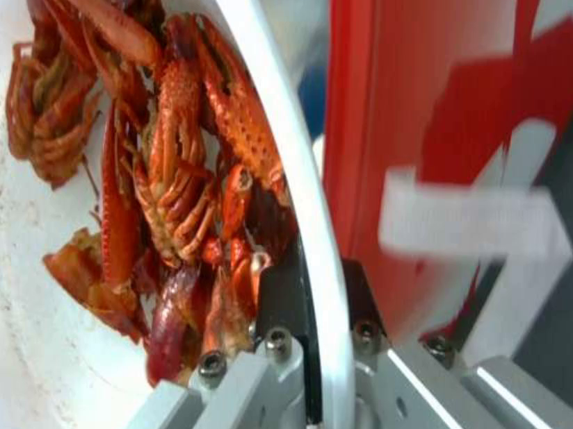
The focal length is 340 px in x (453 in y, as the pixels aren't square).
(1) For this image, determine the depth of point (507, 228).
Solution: The depth is 0.199 m.
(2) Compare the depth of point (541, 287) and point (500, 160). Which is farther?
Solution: Point (500, 160) is deeper.
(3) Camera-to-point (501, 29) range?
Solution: That's 0.221 m.
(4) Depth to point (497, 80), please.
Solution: 0.234 m.
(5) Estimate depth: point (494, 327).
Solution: That's 0.223 m.
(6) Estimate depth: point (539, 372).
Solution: Point (539, 372) sits about 0.352 m away.
